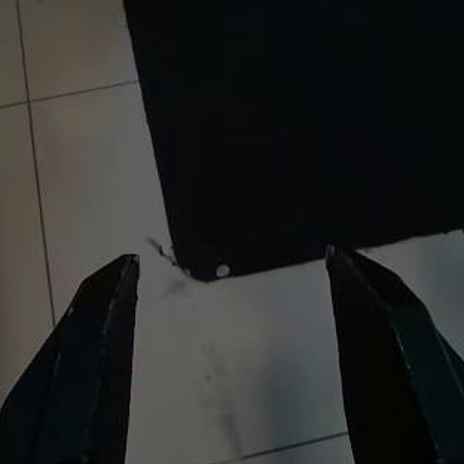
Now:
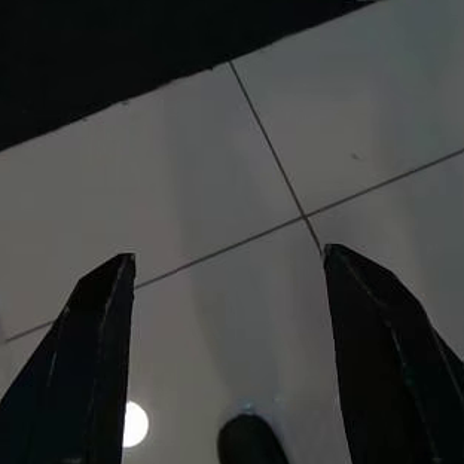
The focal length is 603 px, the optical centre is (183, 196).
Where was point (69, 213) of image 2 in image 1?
[311, 344]
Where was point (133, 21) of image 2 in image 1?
[376, 180]
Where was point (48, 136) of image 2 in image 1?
[295, 268]
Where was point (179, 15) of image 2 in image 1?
[418, 182]
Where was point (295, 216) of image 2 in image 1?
out of view
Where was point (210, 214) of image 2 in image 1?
hidden
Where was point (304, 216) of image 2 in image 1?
out of view
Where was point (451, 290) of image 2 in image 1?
out of view
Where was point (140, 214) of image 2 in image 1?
hidden
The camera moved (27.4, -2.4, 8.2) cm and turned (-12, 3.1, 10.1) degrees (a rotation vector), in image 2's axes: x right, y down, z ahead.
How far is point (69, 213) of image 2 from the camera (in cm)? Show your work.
In image 1: (311, 344)
Lens distortion: small
With the camera's turn undone = (311, 344) rotated by (12, -3.1, -10.1) degrees = (287, 194)
Shift in x = 287 − 69 = 218 px
Pixels from centre = 287 − 183 = 104 px
Depth = (focal length × move right − pixels from centre × move ahead) / shift = (603 × 27.4 − 104 × 8.2) / 218 = (16522.2 − 852.8) / 218 = 15669.4 / 218 = 71.9 cm
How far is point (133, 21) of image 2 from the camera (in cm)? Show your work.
In image 1: (376, 180)
Lens distortion: small
With the camera's turn undone = (376, 180) rotated by (12, -3.1, -10.1) degrees = (329, 21)
Shift in x = 329 − 133 = 196 px
Pixels from centre = 329 − 183 = 146 px
Depth = (focal length × move right − pixels from centre × move ahead) / shift = (603 × 27.4 − 146 × 8.2) / 196 = (16522.2 − 1197.2) / 196 = 15325 / 196 = 78.2 cm
